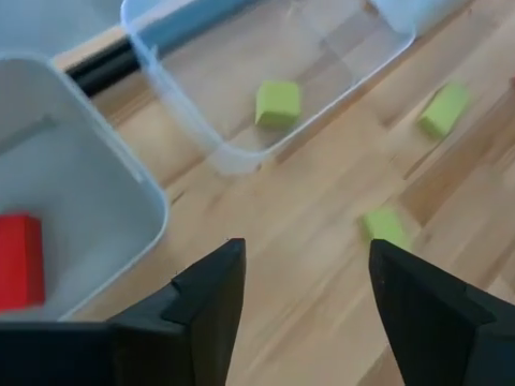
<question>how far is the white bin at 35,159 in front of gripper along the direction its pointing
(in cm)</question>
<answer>about 14.9 cm</answer>
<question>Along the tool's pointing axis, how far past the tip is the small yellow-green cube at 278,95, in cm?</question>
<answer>about 19.8 cm</answer>
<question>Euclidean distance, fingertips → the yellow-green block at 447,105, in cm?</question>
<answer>about 31.2 cm</answer>
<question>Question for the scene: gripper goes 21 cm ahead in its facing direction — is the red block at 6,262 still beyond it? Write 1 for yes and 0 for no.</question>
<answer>0</answer>
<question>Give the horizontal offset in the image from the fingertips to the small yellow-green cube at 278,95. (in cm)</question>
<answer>left: 1.4 cm</answer>
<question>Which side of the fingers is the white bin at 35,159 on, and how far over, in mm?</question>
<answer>left: 191 mm</answer>
